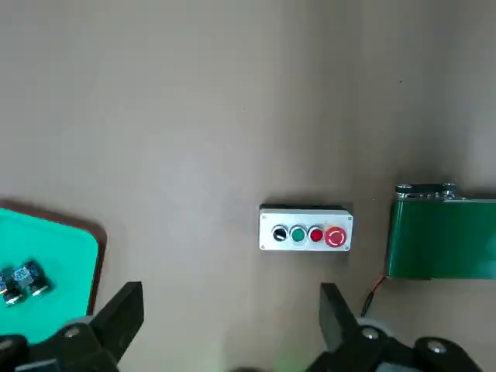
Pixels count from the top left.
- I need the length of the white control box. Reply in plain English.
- My estimate is 171 mm.
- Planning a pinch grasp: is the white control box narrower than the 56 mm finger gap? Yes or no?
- no
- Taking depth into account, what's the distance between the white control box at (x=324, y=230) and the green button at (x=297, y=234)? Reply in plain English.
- That's roughly 51 mm.
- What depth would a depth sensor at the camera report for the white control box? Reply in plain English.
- Somewhere near 548 mm.
